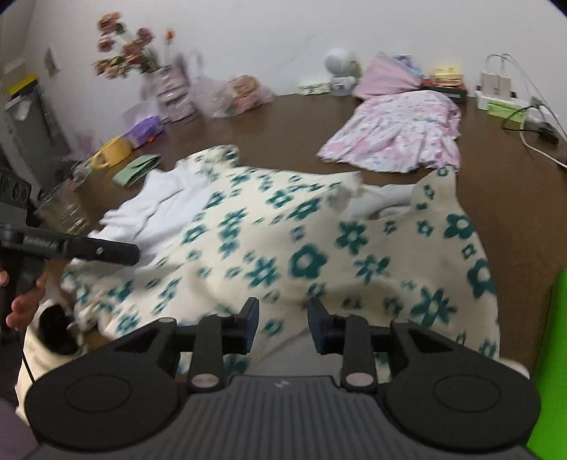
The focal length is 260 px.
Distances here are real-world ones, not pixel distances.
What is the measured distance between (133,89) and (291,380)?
5.094 ft

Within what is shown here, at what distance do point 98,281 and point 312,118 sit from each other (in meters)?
0.484

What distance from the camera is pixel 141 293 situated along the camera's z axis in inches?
9.65

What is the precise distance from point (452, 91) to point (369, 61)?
243 mm

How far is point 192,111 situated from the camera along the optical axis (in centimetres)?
88.6

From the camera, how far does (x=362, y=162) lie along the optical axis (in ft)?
1.020

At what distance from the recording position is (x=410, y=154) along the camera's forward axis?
277 mm

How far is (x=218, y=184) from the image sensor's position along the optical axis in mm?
337

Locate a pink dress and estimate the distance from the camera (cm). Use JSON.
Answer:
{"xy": [397, 138], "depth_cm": 29.9}

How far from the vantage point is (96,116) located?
1.436m

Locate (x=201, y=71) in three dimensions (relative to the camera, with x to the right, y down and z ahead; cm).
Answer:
(-32.6, -65.4, 82.9)

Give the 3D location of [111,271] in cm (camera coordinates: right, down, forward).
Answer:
(-20.2, 3.6, 25.6)

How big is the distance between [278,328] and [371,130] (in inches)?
11.23

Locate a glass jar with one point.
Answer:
[64,209]

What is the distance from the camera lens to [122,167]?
26.43 inches

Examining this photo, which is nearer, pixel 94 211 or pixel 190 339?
pixel 190 339

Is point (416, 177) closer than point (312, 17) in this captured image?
Yes

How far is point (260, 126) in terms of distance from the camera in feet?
1.790

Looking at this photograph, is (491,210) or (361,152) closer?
(491,210)
